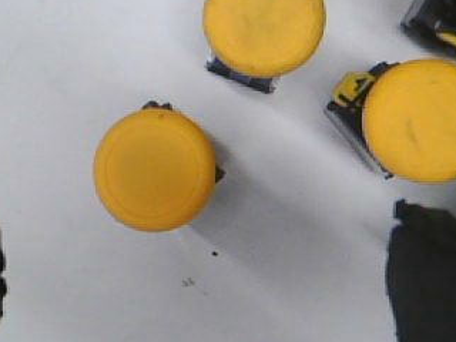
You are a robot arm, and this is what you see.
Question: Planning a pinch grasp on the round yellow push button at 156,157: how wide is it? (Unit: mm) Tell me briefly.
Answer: I'd estimate 37 mm.

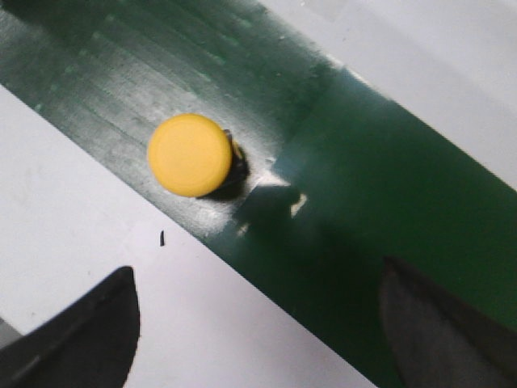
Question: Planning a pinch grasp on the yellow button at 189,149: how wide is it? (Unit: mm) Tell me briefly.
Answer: I'd estimate 34 mm.

